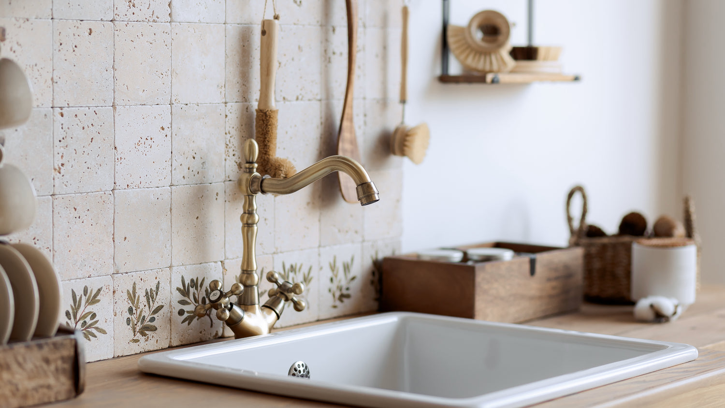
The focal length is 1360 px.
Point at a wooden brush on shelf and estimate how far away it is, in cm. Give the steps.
Pixel: (483, 43)
Opposite edges: (447, 27), (514, 62)
Apparent size = √((514 − 447)² + (62 − 27)²) = 76 px
Real size ≈ 11.3 cm
Distance = focal length × real size ÷ apparent size = 1360 × 11.3 ÷ 76 = 202.2 cm
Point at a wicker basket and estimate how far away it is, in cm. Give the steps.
Pixel: (613, 255)
Opposite edges: (584, 265), (694, 229)
Apparent size = √((694 − 584)² + (265 − 229)²) = 116 px
Real size ≈ 17.8 cm
Distance = focal length × real size ÷ apparent size = 1360 × 17.8 ÷ 116 = 208.7 cm
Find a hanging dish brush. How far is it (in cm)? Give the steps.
Pixel: (269, 107)
Opposite edges: (272, 176), (275, 11)
Apparent size = √((275 − 272)² + (176 − 11)²) = 165 px
Real size ≈ 21.0 cm
Distance = focal length × real size ÷ apparent size = 1360 × 21.0 ÷ 165 = 173.1 cm
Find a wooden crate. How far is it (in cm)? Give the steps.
Pixel: (487, 284)
Opposite edges: (381, 288), (581, 281)
Apparent size = √((581 − 381)² + (288 − 281)²) = 200 px
Real size ≈ 28.0 cm
Distance = focal length × real size ÷ apparent size = 1360 × 28.0 ÷ 200 = 190.4 cm
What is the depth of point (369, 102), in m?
1.907
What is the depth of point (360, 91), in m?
1.891
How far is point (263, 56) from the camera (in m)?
1.728
